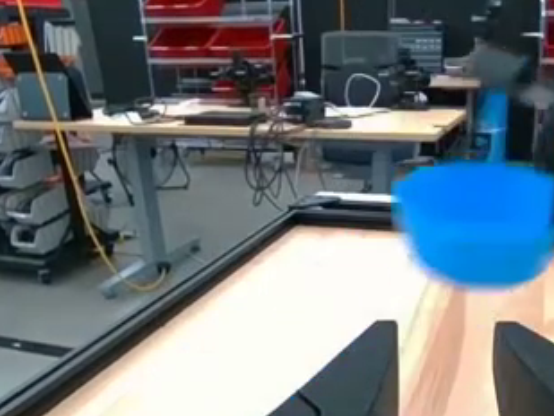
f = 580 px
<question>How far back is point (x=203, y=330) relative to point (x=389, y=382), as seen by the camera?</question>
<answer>49.0 cm</answer>
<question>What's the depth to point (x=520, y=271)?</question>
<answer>36.1 cm</answer>
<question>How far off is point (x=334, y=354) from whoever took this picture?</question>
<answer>50.1 cm</answer>
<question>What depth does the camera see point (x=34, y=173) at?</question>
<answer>348.8 cm</answer>
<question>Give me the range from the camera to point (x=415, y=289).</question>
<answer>61.5 cm</answer>
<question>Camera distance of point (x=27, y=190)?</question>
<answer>355.0 cm</answer>
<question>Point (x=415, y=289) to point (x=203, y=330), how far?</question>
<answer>22.4 cm</answer>
